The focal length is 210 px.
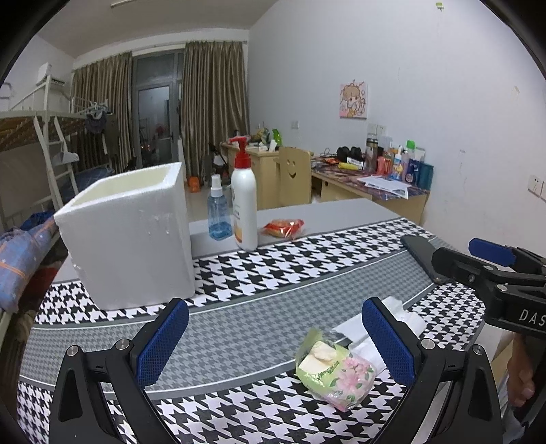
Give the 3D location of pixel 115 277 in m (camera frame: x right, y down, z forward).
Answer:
(-0.204, 0.050, 0.210)

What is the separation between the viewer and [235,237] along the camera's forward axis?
0.422 metres

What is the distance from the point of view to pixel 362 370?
6.17 inches

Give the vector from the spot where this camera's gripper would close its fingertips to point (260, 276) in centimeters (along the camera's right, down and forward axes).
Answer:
(-2.2, 2.5, 19.1)

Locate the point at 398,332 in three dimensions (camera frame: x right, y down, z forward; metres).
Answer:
(0.054, 0.041, 0.073)

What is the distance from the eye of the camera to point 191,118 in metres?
2.943

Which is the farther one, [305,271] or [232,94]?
[232,94]

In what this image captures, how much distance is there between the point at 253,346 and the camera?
0.695ft

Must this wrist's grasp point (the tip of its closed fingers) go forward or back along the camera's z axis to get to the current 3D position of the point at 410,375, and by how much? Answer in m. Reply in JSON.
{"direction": "back", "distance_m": 0.077}

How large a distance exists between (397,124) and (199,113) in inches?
123.81

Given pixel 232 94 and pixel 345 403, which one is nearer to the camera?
pixel 345 403

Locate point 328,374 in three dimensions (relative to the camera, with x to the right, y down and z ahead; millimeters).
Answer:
(48, 124, 157)

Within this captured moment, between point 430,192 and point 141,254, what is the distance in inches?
52.14

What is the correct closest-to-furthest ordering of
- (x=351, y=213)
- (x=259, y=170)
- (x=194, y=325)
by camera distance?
(x=194, y=325), (x=351, y=213), (x=259, y=170)

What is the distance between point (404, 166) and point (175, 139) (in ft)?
11.636

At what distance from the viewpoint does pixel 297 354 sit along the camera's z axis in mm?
172

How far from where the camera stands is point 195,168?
10.979 ft

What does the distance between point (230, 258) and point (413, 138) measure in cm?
126.0

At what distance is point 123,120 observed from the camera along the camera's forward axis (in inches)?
93.95

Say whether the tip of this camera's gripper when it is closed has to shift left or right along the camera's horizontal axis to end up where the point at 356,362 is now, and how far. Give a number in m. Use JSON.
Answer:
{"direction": "right", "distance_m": 0.078}

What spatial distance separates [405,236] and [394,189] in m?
0.507

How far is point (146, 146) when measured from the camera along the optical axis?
2955 millimetres

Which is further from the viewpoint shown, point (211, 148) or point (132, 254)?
point (211, 148)

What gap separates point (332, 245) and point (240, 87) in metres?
3.787

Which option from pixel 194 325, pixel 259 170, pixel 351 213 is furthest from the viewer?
pixel 259 170

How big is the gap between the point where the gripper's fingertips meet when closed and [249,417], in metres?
0.130

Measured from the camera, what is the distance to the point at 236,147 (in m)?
2.384
